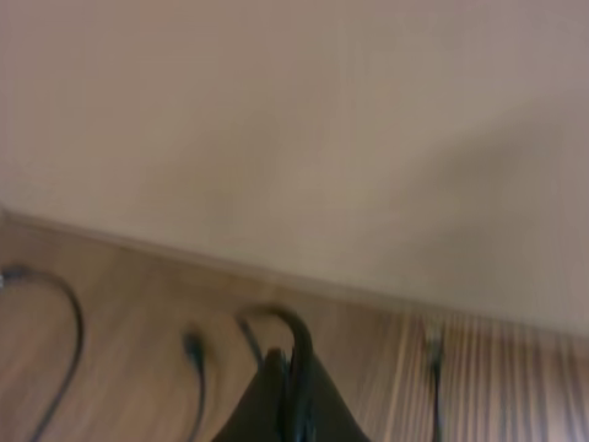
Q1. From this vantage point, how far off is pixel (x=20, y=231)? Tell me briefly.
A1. Relative to the camera, pixel (x=20, y=231) sits at a depth of 470 millimeters.

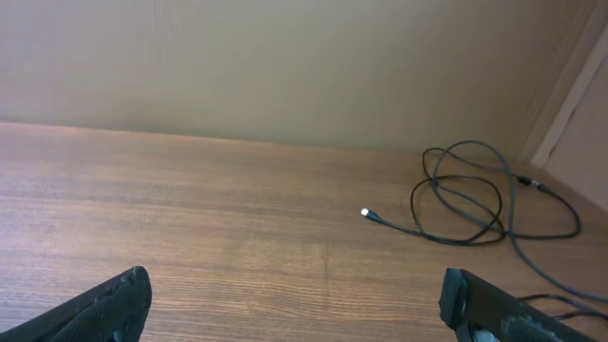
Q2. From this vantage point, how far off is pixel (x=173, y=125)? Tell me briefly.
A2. Relative to the camera, pixel (x=173, y=125) sits at a depth of 611 millimeters.

